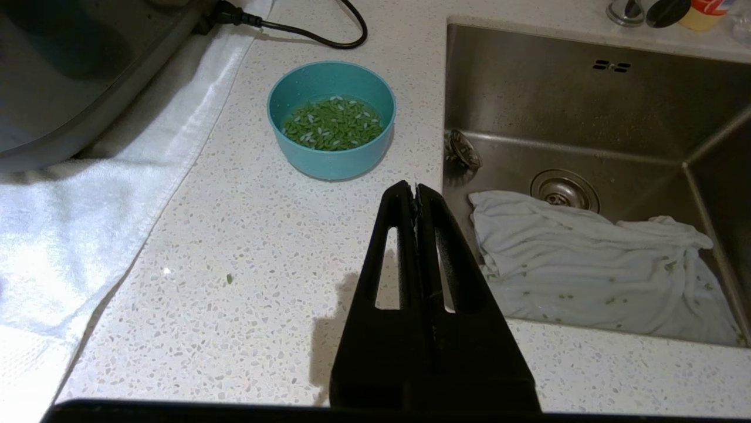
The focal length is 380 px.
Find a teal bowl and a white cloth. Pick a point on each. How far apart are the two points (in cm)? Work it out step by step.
Teal bowl: at (321, 80), depth ≈ 34.2 cm
White cloth: at (645, 272), depth ≈ 49.9 cm
Offset across the image ≈ 45.6 cm
Depth offset = 49.9 - 34.2 = 15.7 cm
Straight-line distance = sqrt(offset across the image^2 + depth offset^2) = sqrt(45.6^2 + 15.7^2) = 48.2 cm
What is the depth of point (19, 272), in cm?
28.1
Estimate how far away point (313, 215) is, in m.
0.33
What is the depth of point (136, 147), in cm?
33.7
